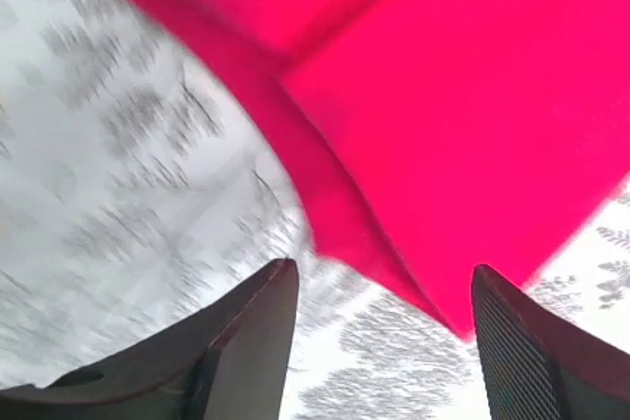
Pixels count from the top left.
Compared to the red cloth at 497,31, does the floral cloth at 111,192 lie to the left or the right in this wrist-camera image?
Left.

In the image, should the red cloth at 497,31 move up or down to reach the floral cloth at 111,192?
Down.

